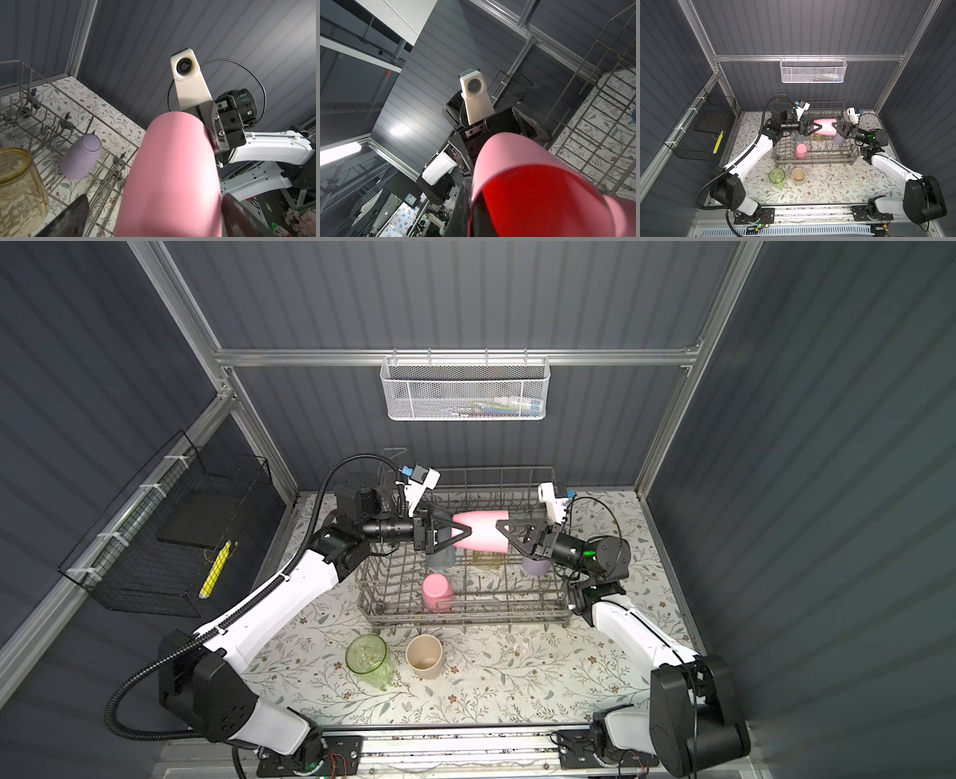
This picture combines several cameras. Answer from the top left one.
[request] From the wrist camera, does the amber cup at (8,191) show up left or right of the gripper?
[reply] Left
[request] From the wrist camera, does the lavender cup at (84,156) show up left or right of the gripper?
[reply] Left
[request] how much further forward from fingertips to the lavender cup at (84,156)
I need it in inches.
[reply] 7.4 in
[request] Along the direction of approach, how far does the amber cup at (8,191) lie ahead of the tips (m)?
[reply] 0.067 m
